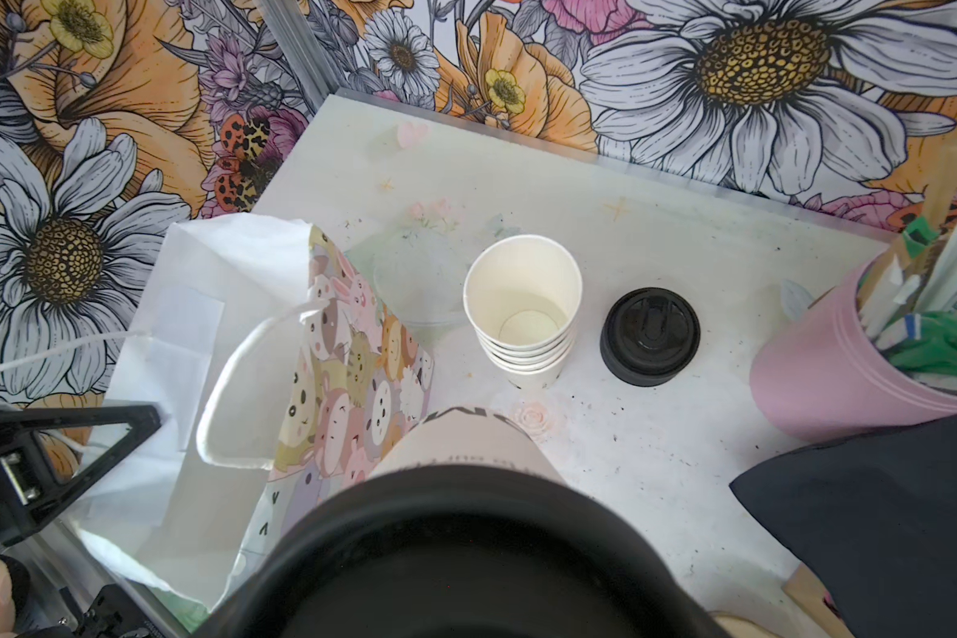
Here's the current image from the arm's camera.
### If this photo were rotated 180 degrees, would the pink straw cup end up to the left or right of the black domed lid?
left

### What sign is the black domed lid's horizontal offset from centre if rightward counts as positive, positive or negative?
positive

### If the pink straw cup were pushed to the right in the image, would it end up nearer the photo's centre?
no

